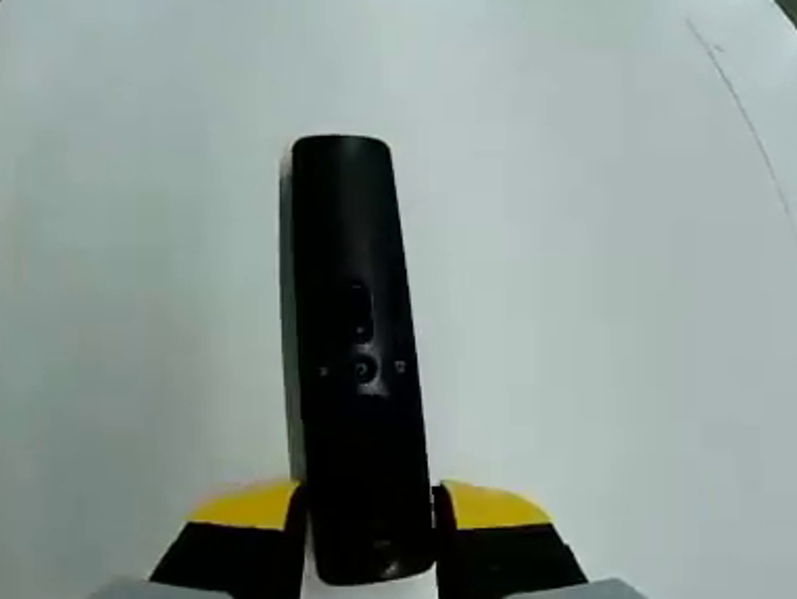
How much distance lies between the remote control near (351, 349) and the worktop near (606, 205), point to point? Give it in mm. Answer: 137
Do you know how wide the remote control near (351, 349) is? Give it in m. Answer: 0.036
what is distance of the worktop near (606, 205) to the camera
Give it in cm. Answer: 18.1
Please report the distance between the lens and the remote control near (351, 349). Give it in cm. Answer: 13.3
